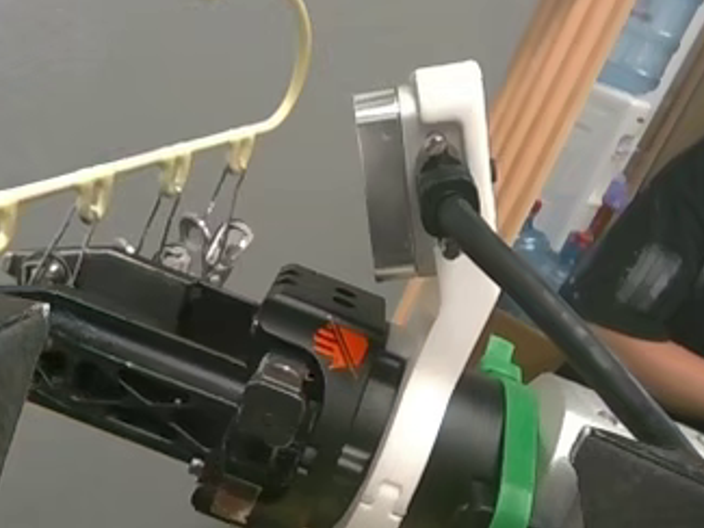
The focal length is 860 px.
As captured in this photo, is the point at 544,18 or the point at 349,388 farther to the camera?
the point at 544,18

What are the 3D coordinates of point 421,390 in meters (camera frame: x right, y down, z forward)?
(0.014, 0.026, 0.177)

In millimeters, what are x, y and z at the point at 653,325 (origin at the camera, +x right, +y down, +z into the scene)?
(333, 71, 994)

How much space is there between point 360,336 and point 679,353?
87.3cm

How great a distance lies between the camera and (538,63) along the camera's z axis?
0.676m

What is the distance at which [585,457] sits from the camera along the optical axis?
112 millimetres

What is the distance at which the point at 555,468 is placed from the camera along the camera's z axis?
0.606 feet

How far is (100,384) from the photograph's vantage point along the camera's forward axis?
17.5 centimetres

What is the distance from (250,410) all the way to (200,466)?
0.022 metres

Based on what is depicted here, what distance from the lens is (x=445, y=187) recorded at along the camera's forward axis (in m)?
0.163

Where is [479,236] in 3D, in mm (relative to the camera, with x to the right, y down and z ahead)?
(22, -4, 158)

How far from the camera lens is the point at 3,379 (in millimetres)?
80

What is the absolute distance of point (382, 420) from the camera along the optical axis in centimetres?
17.8

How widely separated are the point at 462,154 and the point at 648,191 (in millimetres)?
908

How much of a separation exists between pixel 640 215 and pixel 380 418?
0.901 m

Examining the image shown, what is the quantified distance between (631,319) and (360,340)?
87.0 cm

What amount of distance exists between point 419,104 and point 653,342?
2.887ft

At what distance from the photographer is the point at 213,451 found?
17.7 centimetres

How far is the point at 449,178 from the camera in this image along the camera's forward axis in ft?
0.537
